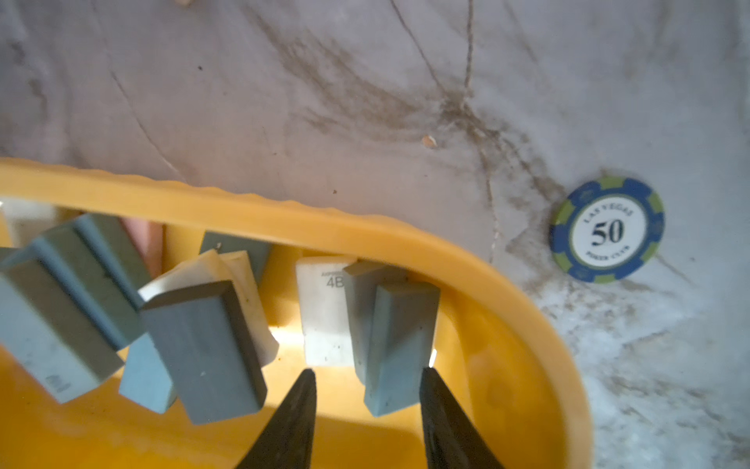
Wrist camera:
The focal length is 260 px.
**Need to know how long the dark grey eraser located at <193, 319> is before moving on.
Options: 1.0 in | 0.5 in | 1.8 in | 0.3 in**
1.8 in

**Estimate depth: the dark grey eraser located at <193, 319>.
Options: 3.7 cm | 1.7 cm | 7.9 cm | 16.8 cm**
7.9 cm

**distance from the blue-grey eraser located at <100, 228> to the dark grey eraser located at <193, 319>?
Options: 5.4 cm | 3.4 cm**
5.4 cm

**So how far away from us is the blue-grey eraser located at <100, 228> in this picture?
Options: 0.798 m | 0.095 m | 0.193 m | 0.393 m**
0.095 m

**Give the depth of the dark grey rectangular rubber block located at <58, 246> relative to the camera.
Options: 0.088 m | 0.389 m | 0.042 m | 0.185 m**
0.088 m

